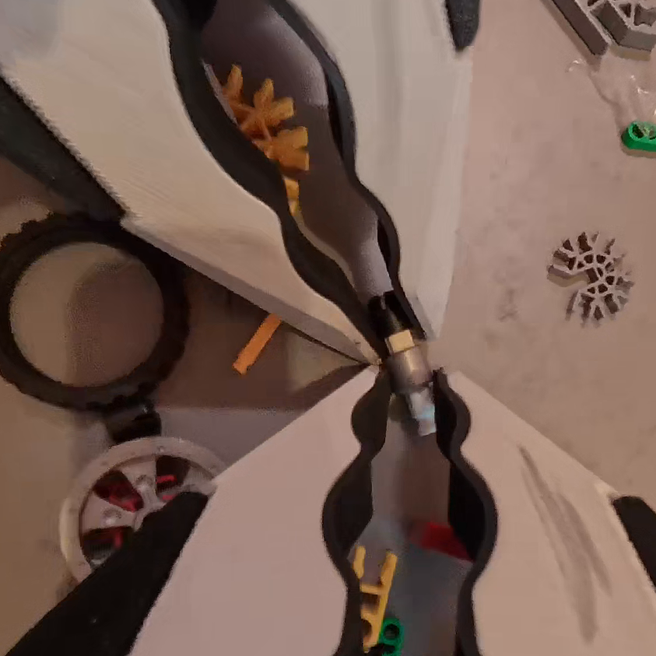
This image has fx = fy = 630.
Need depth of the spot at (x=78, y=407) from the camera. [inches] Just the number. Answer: 5.8
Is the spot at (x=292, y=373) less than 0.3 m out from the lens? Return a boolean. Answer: true
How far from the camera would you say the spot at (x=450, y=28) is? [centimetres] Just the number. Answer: 10.4
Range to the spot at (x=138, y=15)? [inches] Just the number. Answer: 4.0
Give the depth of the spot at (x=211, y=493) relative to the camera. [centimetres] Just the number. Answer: 9.7
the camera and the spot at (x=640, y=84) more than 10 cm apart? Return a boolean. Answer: true
